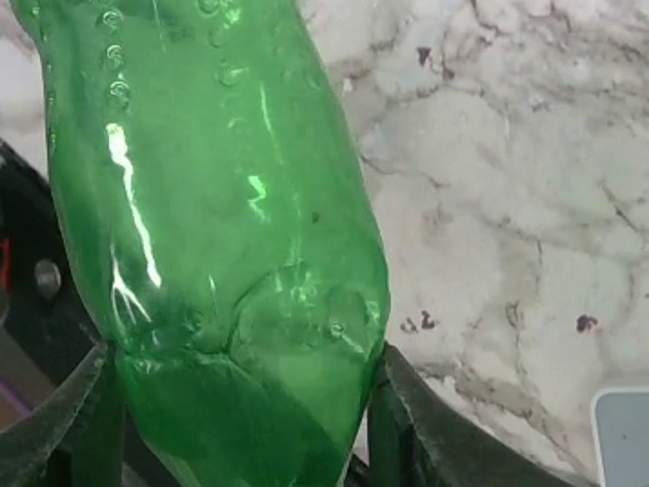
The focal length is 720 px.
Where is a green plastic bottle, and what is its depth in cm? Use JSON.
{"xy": [217, 213], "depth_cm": 11.4}
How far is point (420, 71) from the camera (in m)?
0.360
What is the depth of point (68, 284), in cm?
53.5
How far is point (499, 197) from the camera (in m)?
0.345
